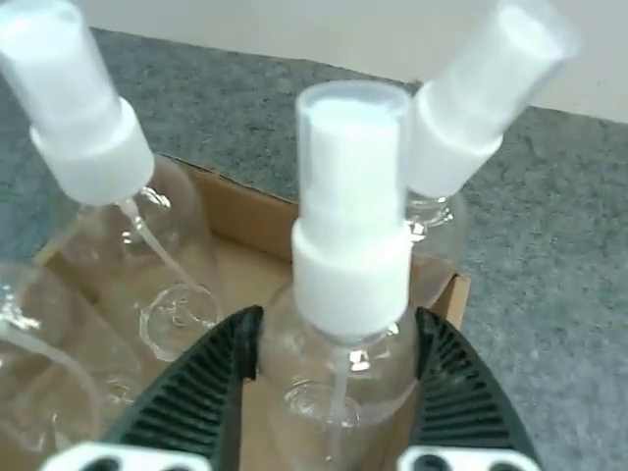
Query: Report the depth value at the capped bottle located at (344, 255).
a: 16.9 centimeters
b: 25.2 centimeters
c: 11.3 centimeters
d: 7.6 centimeters
Result: d
Query: Compute the norm of the vector from the capped bottle located at (344, 255) to the spot at (191, 91).
a: 24.3 centimeters
b: 5.2 centimeters
c: 11.2 centimeters
d: 52.7 centimeters
Result: a
Query: Distance of the spot at (213, 221) from the lens?
a: 21.6 centimeters
b: 4.9 centimeters
c: 13.2 centimeters
d: 8.0 centimeters
Result: a
